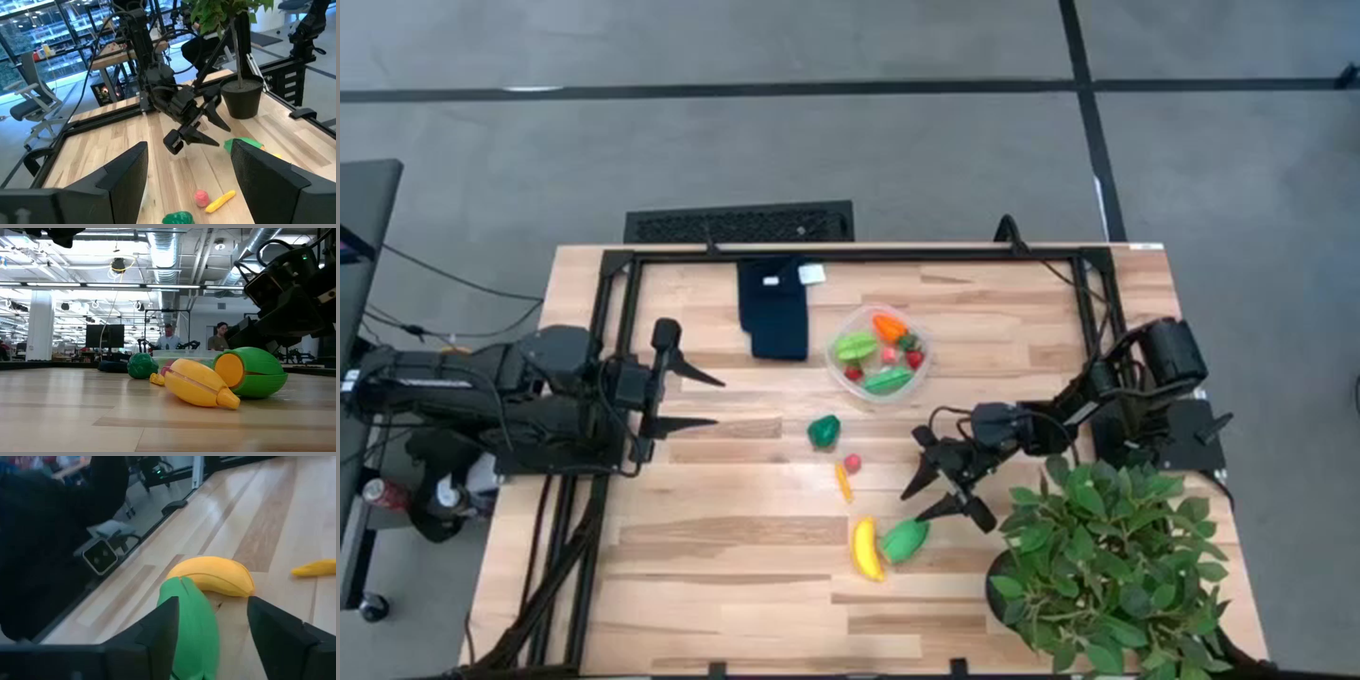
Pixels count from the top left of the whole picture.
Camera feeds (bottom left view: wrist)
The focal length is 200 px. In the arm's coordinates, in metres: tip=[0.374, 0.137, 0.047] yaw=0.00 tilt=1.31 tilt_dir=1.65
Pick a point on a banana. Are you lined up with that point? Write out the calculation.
Banana: pixel (213, 576)
Where the gripper would land if lowered vertically: (235, 663)
Error right in the picture ≈ -0.004 m
Error up in the picture ≈ 0.069 m
Picture right, in the arm's axes = (cos(yaw), sin(yaw)) = (cos(0.00), sin(0.00)) = (1.000, 0.000)
Picture up, in the arm's axes = (-sin(yaw), cos(yaw)) = (0.000, 1.000)
Move = error right × picture right + error up × picture up = -0.004 × (1.000, 0.000) + 0.069 × (0.000, 1.000) = (-0.004, 0.069) m
Target = tip + move = (0.374, 0.137) + (-0.004, 0.069) = (0.370, 0.206) m
Distance to move = √((-0.004)² + 0.069²) = 0.069 m
Lined up (within 0.02 m)? 0.069 ≥ 0.02, so no
